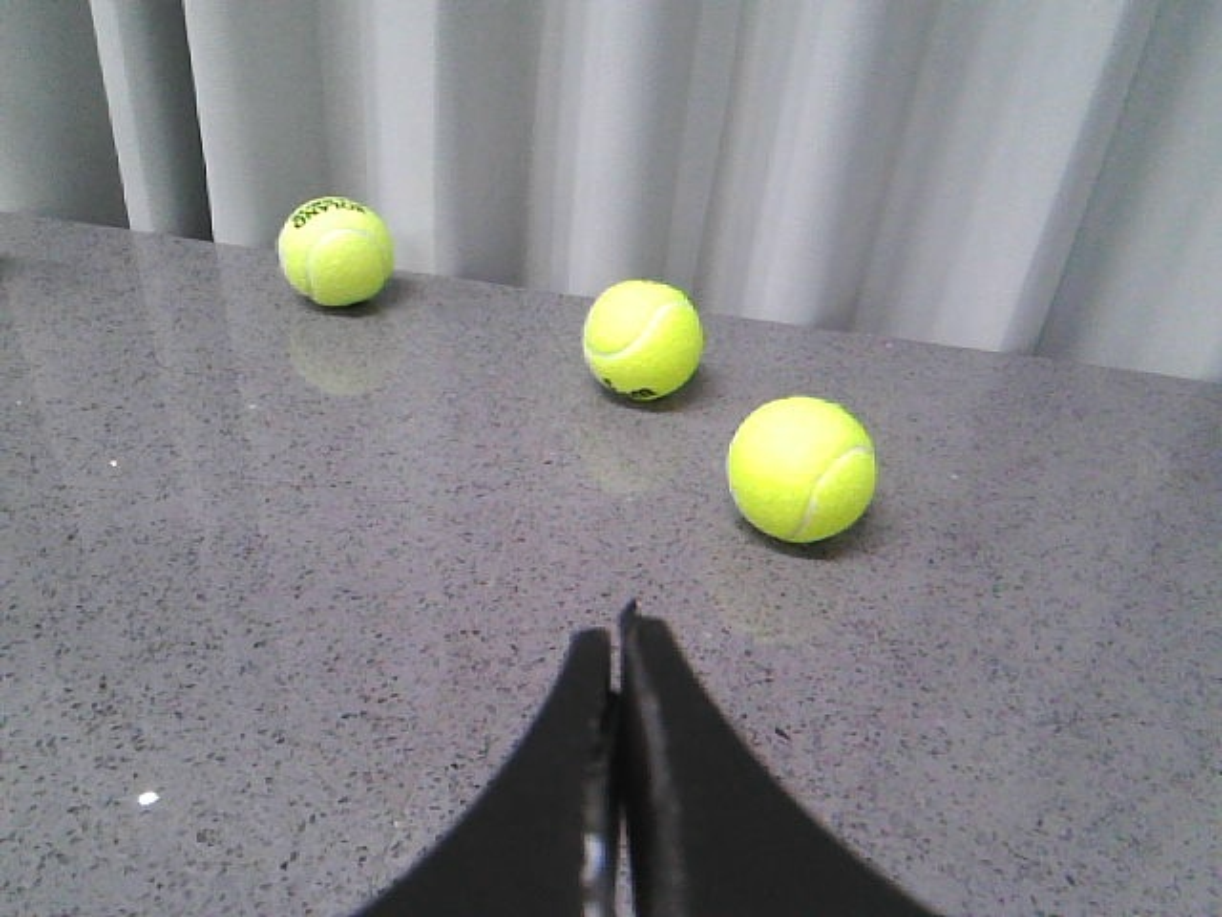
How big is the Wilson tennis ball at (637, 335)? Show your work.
Real size ~ 6.7 cm
Edges: (589, 311), (696, 365)
Apparent size = sqrt((696 - 589)**2 + (365 - 311)**2) = 120 px
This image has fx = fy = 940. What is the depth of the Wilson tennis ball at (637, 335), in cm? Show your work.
Depth = focal length * real size / apparent size = 940 * 6.7 / 120 = 52.5 cm
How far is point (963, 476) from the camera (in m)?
0.50
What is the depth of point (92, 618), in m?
0.36
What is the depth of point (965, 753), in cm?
34.2
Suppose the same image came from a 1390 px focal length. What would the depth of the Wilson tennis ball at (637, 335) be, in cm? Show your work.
Depth = focal length * real size / apparent size = 1390 * 6.7 / 120 = 77.6 cm
